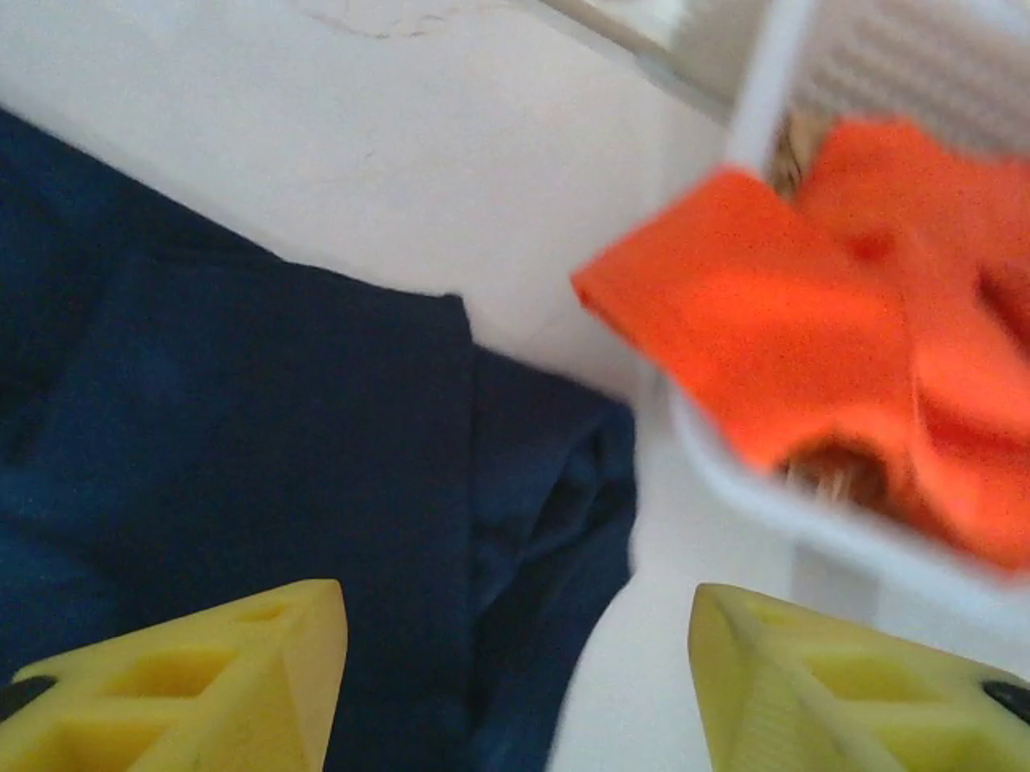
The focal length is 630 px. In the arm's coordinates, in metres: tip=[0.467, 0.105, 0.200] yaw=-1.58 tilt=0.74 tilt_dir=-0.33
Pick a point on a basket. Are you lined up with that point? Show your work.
Basket: at (942, 63)
Spot straight below the gripper: (395, 560)
Gap right in the picture ~ 0.231 m
Gap up in the picture ~ 0.226 m
Picture right, in the arm's axes = (cos(yaw), sin(yaw)) = (cos(-1.58), sin(-1.58)) = (-0.009, -1.000)
Picture up, in the arm's axes = (-sin(yaw), cos(yaw)) = (1.000, -0.009)
Move = gap right * picture right + gap up * picture up = 0.231 * (-0.009, -1.000) + 0.226 * (1.000, -0.009) = (0.224, -0.233) m
New position = tip + move = (0.467, 0.105) + (0.224, -0.233) = (0.691, -0.128) m
Length of the move = sqrt(0.224**2 + (-0.233)**2) = 0.323 m
Lined up (within 0.02 m)? 0.323 >= 0.02, so no
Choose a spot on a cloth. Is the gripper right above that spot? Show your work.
Cloth: at (234, 422)
Spot straight below the gripper: (395, 560)
Gap right in the picture ~ -0.067 m
Gap up in the picture ~ 0.053 m
Picture right, in the arm's axes = (cos(yaw), sin(yaw)) = (cos(-1.58), sin(-1.58)) = (-0.009, -1.000)
Picture up, in the arm's axes = (-sin(yaw), cos(yaw)) = (1.000, -0.009)
Move = gap right * picture right + gap up * picture up = -0.067 * (-0.009, -1.000) + 0.053 * (1.000, -0.009) = (0.054, 0.067) m
New position = tip + move = (0.467, 0.105) + (0.054, 0.067) = (0.521, 0.172) m
Length of the move = sqrt(0.054**2 + 0.067**2) = 0.086 m
Lined up (within 0.02 m)? 0.086 >= 0.02, so no
